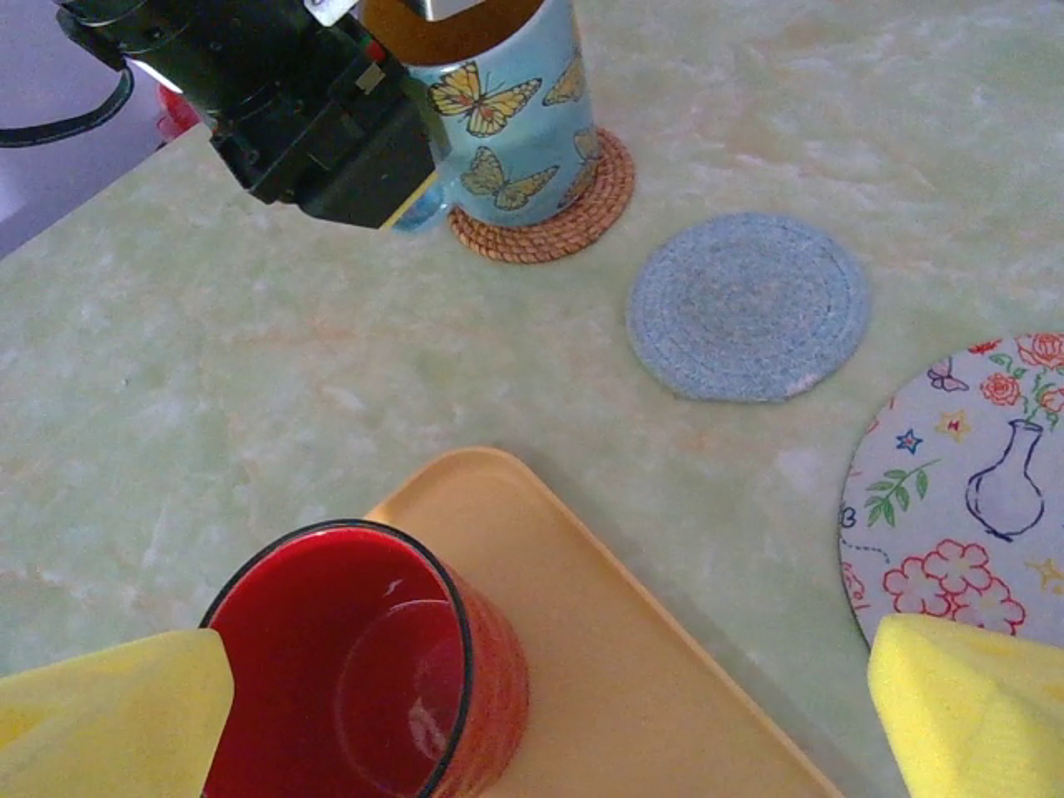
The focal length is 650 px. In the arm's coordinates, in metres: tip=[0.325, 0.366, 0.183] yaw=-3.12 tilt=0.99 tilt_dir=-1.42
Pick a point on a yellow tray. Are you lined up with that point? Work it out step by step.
Yellow tray: pixel (632, 667)
Where the gripper would land if lowered vertically: (645, 732)
Gap right in the picture: about -0.003 m
Gap up in the picture: about 0.021 m
Picture right, in the arm's axes = (cos(yaw), sin(yaw)) = (cos(-3.12), sin(-3.12)) = (-1.000, -0.022)
Picture up, in the arm's axes = (-sin(yaw), cos(yaw)) = (0.022, -1.000)
Move = gap right * picture right + gap up * picture up = -0.003 * (-1.000, -0.022) + 0.021 * (0.022, -1.000) = (0.003, -0.021) m
Goal = tip + move = (0.325, 0.366) + (0.003, -0.021) = (0.328, 0.345) m
Distance to move = sqrt(0.003^2 + (-0.021)^2) = 0.021 m
Lined up (within 0.02 m)? 0.021 >= 0.02, so no
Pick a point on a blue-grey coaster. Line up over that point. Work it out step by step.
Blue-grey coaster: pixel (750, 306)
Where the gripper would land if lowered vertically: (645, 732)
Gap right in the picture: about 0.067 m
Gap up in the picture: about 0.173 m
Picture right, in the arm's axes = (cos(yaw), sin(yaw)) = (cos(-3.12), sin(-3.12)) = (-1.000, -0.022)
Picture up, in the arm's axes = (-sin(yaw), cos(yaw)) = (0.022, -1.000)
Move = gap right * picture right + gap up * picture up = 0.067 * (-1.000, -0.022) + 0.173 * (0.022, -1.000) = (-0.063, -0.174) m
Goal = tip + move = (0.325, 0.366) + (-0.063, -0.174) = (0.262, 0.192) m
Distance to move = sqrt((-0.063)^2 + (-0.174)^2) = 0.185 m
Already lined up (within 0.02 m)? 0.185 >= 0.02, so no
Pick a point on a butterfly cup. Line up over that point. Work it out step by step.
Butterfly cup: pixel (501, 117)
Where the gripper would land if lowered vertically: (645, 732)
Gap right in the picture: about -0.029 m
Gap up in the picture: about 0.229 m
Picture right, in the arm's axes = (cos(yaw), sin(yaw)) = (cos(-3.12), sin(-3.12)) = (-1.000, -0.022)
Picture up, in the arm's axes = (-sin(yaw), cos(yaw)) = (0.022, -1.000)
Move = gap right * picture right + gap up * picture up = -0.029 * (-1.000, -0.022) + 0.229 * (0.022, -1.000) = (0.034, -0.228) m
Goal = tip + move = (0.325, 0.366) + (0.034, -0.228) = (0.359, 0.138) m
Distance to move = sqrt(0.034^2 + (-0.228)^2) = 0.231 m
Already lined up (within 0.02 m)? 0.231 >= 0.02, so no
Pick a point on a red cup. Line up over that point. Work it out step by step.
Red cup: pixel (359, 672)
Where the gripper would land if lowered vertically: (645, 732)
Gap right in the picture: about -0.109 m
Gap up in the picture: about 0.023 m
Picture right, in the arm's axes = (cos(yaw), sin(yaw)) = (cos(-3.12), sin(-3.12)) = (-1.000, -0.022)
Picture up, in the arm's axes = (-sin(yaw), cos(yaw)) = (0.022, -1.000)
Move = gap right * picture right + gap up * picture up = -0.109 * (-1.000, -0.022) + 0.023 * (0.022, -1.000) = (0.110, -0.021) m
Goal = tip + move = (0.325, 0.366) + (0.110, -0.021) = (0.435, 0.345) m
Distance to move = sqrt(0.110^2 + (-0.021)^2) = 0.112 m
Already lined up (within 0.02 m)? 0.112 >= 0.02, so no
